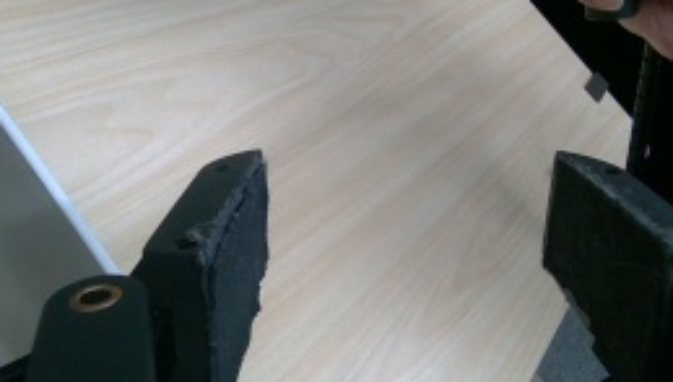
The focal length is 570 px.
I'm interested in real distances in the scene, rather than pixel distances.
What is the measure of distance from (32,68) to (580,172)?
0.26 m

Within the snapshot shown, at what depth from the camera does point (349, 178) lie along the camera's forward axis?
33.5 cm

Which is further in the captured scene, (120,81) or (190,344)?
(120,81)

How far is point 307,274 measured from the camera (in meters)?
0.29

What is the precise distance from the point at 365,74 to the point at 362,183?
9.0 centimetres

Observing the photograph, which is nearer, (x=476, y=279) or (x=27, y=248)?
(x=27, y=248)

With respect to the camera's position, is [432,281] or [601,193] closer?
[601,193]

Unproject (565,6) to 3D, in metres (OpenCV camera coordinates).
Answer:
(0.248, -0.200, 0.590)

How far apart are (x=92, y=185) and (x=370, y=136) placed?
6.69 inches

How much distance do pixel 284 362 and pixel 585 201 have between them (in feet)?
0.66

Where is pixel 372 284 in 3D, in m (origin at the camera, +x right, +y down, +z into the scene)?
(0.020, 0.050, 0.308)

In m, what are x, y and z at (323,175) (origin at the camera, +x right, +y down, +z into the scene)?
(-0.007, -0.009, 0.326)

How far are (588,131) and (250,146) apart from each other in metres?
0.34

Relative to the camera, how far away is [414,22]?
44.6 cm

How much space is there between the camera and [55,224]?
154 mm

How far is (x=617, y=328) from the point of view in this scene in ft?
0.26

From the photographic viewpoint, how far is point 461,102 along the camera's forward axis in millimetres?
426

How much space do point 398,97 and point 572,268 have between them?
31.0cm

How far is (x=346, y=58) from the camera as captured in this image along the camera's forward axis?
0.38m

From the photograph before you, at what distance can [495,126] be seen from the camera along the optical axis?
43.4 cm

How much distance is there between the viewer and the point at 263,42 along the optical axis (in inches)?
13.73

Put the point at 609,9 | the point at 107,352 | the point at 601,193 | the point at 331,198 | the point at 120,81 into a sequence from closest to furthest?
the point at 107,352
the point at 601,193
the point at 609,9
the point at 120,81
the point at 331,198

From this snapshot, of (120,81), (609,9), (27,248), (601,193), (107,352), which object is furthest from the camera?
(120,81)
